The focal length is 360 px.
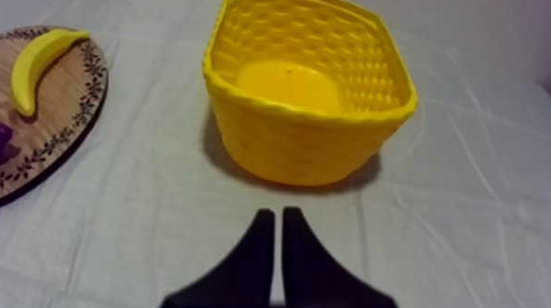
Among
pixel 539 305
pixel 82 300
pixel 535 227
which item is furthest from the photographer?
pixel 535 227

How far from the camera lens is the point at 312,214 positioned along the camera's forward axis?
31.0 cm

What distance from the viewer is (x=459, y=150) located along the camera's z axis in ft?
1.356

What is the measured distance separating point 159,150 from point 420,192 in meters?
0.266

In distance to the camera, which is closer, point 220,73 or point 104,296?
point 104,296

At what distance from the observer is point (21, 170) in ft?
0.871

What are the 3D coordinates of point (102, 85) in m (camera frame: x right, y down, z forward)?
(-0.187, -0.073, 0.348)

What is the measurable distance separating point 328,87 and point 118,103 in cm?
24.6

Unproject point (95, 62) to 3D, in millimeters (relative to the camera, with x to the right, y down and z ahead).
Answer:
(-211, -106, 369)

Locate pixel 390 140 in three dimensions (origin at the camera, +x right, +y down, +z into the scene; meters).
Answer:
(0.133, -0.015, 0.397)

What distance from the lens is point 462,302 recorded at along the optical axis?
0.894 ft

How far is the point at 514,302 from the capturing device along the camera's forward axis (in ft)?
0.913

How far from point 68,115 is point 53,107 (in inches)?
1.16

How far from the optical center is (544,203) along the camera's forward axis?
38.3cm

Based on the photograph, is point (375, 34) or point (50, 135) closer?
point (50, 135)

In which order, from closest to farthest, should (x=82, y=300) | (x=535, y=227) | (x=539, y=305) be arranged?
(x=82, y=300) < (x=539, y=305) < (x=535, y=227)

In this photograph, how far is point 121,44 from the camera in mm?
423

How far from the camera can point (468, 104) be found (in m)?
0.493

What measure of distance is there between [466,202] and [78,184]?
0.397m

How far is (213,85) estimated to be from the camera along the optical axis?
25.2 centimetres

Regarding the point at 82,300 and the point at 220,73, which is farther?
the point at 220,73

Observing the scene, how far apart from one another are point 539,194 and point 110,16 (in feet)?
2.198

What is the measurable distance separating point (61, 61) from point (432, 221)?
1.508ft
